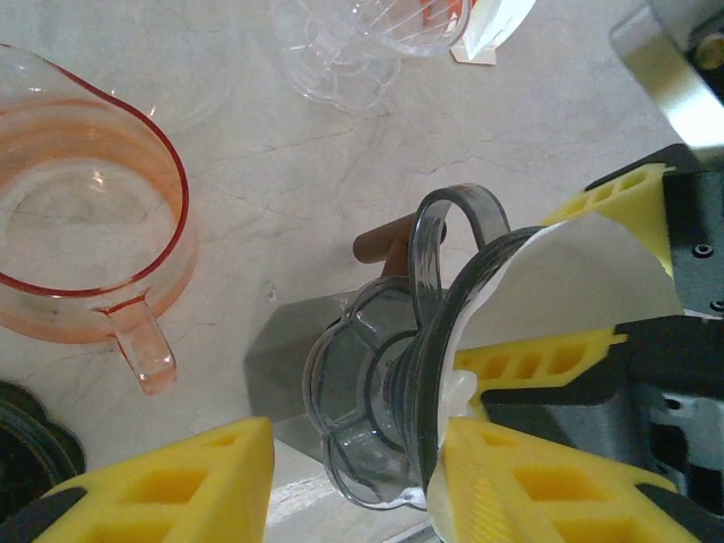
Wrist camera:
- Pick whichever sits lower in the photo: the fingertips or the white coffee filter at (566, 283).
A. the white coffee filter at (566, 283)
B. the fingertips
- B. the fingertips
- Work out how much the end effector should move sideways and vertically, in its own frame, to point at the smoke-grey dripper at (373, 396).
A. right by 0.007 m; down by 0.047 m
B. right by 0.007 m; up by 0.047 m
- A. right by 0.007 m; down by 0.047 m
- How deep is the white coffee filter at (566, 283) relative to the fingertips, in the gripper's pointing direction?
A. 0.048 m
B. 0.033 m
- A. 0.048 m
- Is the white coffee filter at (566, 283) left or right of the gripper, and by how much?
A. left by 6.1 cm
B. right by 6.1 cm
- B. right by 6.1 cm
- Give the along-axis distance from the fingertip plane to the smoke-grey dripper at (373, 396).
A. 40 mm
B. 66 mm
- B. 66 mm
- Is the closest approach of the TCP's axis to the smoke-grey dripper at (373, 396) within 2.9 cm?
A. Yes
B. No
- B. No
